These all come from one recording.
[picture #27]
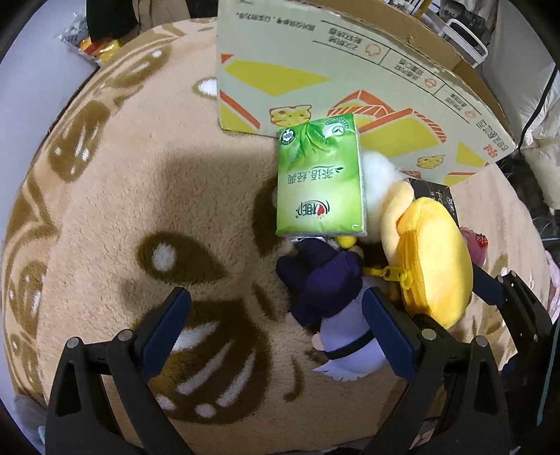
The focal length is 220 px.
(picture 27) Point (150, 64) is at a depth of 15.9cm.
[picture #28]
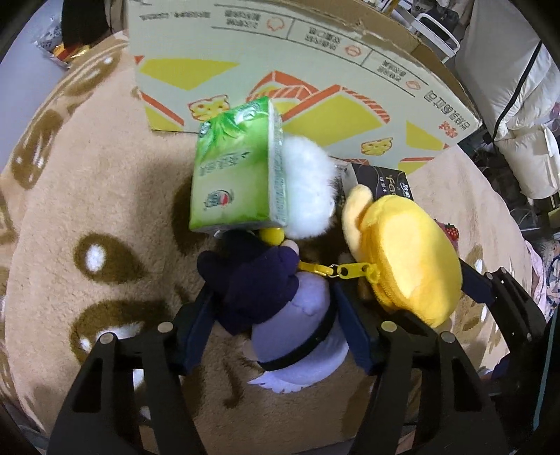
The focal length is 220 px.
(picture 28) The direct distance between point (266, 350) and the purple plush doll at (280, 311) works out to 1.9cm.
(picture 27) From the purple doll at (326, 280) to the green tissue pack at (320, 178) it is 5.7cm.
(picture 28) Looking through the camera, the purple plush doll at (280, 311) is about 8.6cm away.
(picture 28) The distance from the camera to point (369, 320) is 7.2cm.
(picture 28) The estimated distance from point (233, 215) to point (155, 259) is 6.4cm.
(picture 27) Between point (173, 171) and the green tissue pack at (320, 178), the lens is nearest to the green tissue pack at (320, 178).
